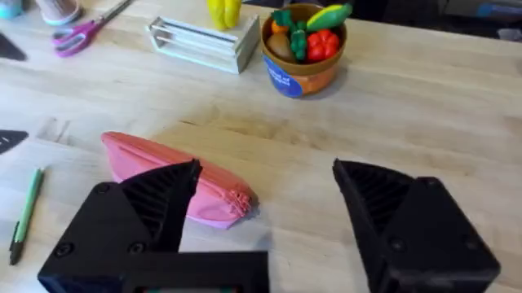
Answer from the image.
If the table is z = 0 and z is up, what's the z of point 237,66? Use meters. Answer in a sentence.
Point 237,66 is 0.024 m above the table.
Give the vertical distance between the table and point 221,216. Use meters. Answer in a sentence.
Relative to the table, the height of point 221,216 is 0.050 m.
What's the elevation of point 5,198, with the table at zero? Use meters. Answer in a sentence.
Point 5,198 is 0.000 m above the table.
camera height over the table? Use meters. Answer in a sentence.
The camera is 0.447 m above the table.
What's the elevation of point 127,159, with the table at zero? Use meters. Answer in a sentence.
Relative to the table, the height of point 127,159 is 0.088 m.
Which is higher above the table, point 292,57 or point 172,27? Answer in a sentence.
Of point 292,57 and point 172,27, point 292,57 is higher.
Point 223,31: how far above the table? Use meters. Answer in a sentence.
Measured up from the table, point 223,31 is at 0.059 m.
